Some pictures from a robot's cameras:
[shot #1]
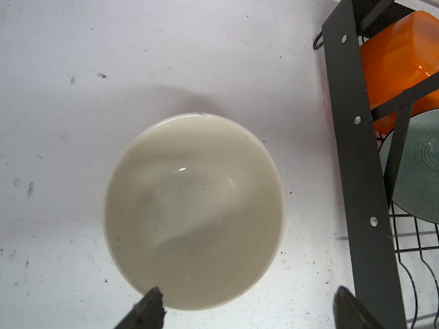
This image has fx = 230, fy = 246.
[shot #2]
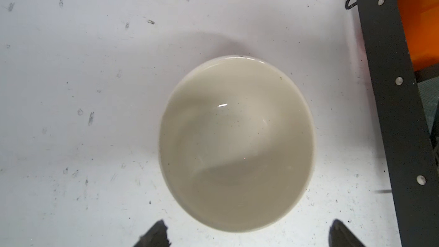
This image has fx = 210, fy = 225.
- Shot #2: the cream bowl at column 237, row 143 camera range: 21 cm
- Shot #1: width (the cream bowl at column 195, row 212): 11 cm
